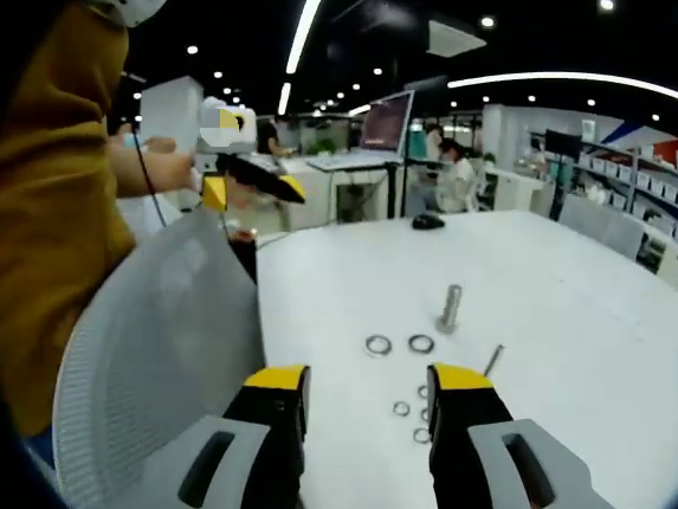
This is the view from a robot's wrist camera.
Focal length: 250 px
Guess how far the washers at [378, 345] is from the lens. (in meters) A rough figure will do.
About 0.28 m
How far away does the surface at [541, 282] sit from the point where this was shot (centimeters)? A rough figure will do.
About 36 cm
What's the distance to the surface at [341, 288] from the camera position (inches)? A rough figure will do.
About 16 in
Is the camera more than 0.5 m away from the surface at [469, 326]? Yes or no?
No
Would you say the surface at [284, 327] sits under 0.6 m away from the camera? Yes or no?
Yes
